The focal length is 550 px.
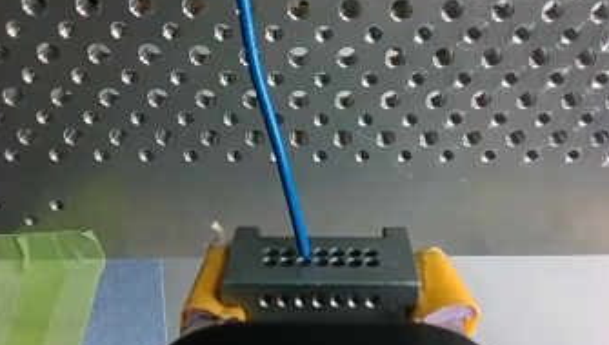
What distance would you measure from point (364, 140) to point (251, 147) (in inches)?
2.06

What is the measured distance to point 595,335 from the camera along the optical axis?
67.7cm

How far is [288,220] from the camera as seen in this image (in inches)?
11.11

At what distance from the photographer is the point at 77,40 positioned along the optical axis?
0.22 m

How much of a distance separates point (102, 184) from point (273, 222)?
0.278 feet

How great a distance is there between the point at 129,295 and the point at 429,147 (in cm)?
30.6

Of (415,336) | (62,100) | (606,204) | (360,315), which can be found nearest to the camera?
(415,336)

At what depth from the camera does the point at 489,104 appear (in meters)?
0.24

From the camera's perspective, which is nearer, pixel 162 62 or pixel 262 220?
pixel 162 62

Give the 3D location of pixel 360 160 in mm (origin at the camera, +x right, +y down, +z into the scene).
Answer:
(27, -6, 260)

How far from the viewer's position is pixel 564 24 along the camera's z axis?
0.22 m

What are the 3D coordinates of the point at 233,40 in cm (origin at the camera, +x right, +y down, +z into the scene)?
(-2.8, -5.3, 22.2)

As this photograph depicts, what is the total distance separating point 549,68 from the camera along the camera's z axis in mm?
231

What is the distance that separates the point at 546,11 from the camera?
0.22 m

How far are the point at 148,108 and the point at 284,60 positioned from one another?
6.4 centimetres

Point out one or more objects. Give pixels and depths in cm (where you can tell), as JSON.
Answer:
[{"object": "black connector", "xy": [319, 275], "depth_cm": 11.7}, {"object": "blue cable", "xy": [268, 104]}]

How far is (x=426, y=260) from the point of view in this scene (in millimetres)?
131

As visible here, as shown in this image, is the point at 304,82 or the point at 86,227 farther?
the point at 86,227
